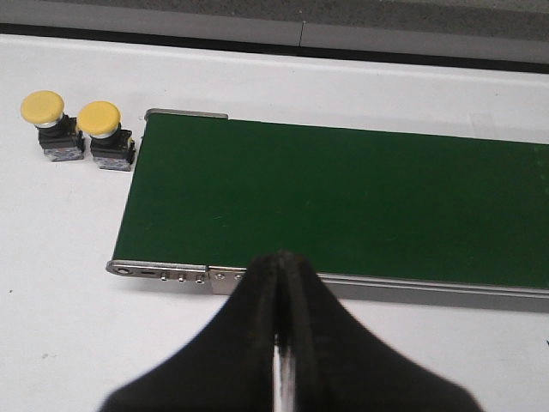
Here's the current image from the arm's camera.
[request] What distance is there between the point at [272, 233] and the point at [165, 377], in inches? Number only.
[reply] 11.7
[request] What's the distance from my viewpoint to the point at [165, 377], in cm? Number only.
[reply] 6.4
